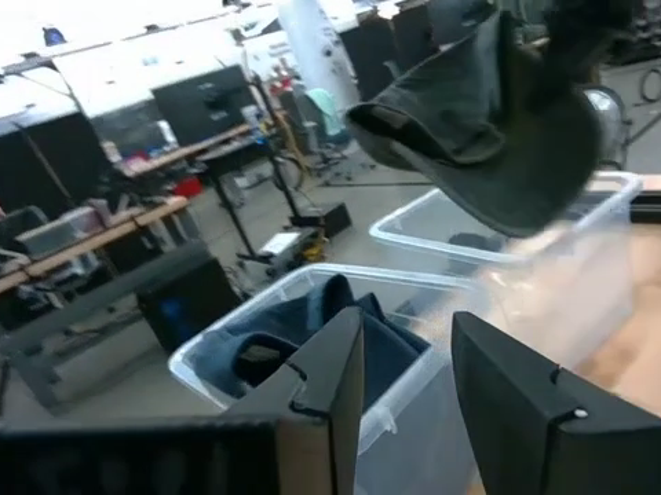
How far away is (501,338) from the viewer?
0.279 feet

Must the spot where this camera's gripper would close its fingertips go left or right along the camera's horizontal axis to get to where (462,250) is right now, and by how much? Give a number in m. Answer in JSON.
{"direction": "right", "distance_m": 0.102}

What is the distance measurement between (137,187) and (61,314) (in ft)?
2.78

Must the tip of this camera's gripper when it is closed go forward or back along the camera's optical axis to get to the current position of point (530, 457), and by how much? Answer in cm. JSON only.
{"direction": "back", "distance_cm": 4.4}

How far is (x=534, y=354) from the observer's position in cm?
7.8

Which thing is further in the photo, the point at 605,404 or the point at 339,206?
the point at 339,206

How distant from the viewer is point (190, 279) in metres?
2.51

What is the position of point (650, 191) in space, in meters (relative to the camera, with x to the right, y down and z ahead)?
(0.495, -0.087, 0.642)

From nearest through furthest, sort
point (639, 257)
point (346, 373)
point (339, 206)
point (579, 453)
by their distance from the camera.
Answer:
point (579, 453)
point (346, 373)
point (639, 257)
point (339, 206)

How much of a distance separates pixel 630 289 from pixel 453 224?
0.755ft

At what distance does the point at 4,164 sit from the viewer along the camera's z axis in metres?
3.44

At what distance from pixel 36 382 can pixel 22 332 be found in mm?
288

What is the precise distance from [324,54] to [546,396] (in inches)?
214.35

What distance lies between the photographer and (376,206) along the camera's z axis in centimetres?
364.3

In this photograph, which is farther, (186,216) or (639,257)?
(186,216)

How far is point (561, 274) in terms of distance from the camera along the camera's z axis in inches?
14.42

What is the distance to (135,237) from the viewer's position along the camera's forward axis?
2.88 meters

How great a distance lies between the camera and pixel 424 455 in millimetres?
309

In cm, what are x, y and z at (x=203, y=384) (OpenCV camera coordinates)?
(-9.7, 10.6, 35.3)

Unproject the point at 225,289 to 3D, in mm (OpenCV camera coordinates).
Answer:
(-599, 241, 2628)

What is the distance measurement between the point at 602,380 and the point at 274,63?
5.26 meters

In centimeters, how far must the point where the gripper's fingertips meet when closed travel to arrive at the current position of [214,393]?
26.7

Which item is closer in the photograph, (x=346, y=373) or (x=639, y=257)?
(x=346, y=373)

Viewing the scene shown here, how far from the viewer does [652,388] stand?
0.38 metres

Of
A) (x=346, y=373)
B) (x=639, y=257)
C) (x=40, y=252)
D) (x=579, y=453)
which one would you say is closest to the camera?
(x=579, y=453)

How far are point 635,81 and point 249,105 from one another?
3335 millimetres

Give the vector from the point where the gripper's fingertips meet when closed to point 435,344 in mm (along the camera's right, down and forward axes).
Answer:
(51, 46, 187)
